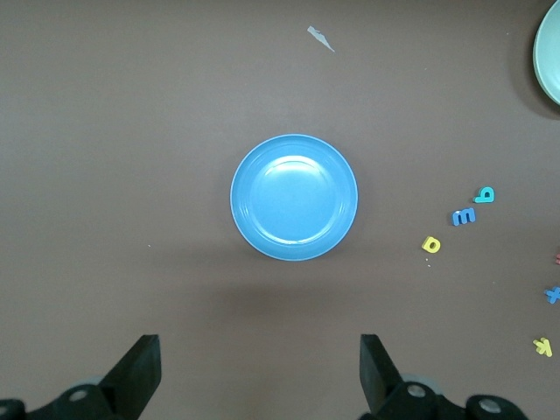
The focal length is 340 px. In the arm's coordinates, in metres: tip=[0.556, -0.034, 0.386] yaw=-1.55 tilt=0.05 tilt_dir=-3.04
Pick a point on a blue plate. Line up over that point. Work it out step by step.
Blue plate: at (294, 188)
Going straight down, the gripper lands at: (275, 219)
Offset right in the picture ≈ 0.031 m
Offset up in the picture ≈ 0.048 m
Picture right, in the arm's axes = (cos(yaw), sin(yaw)) = (cos(-1.55), sin(-1.55)) = (0.021, -1.000)
Picture up, in the arm's axes = (-sin(yaw), cos(yaw)) = (1.000, 0.021)
Move = offset right × picture right + offset up × picture up = 0.031 × (0.021, -1.000) + 0.048 × (1.000, 0.021) = (0.049, -0.030) m
Goal = tip + move = (0.556, -0.034) + (0.049, -0.030) = (0.605, -0.064) m
Distance to move = √(0.049² + (-0.030)²) = 0.057 m
Already lined up (within 0.02 m)? 0.057 ≥ 0.02, so no
